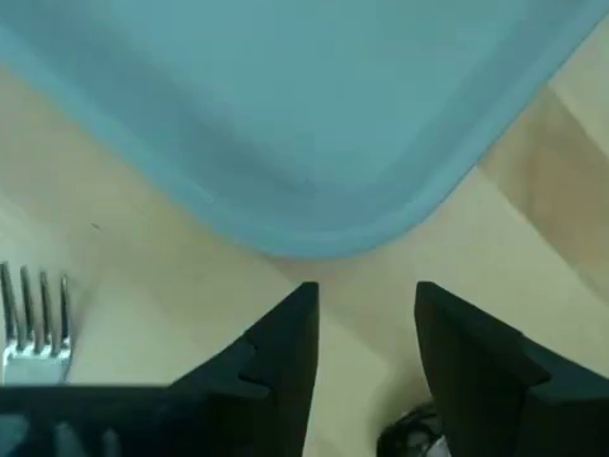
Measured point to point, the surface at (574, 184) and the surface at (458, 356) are 5.1 inches apart.
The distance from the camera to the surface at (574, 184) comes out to 6.5 inches.
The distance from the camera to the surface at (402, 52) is 6.0 inches.
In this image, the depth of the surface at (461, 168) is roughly 5.7 inches.
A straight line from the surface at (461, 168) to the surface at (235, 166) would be 3.2 inches long.
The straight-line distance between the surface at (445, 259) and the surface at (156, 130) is 4.7 inches.
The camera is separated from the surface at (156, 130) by 5.4 inches.
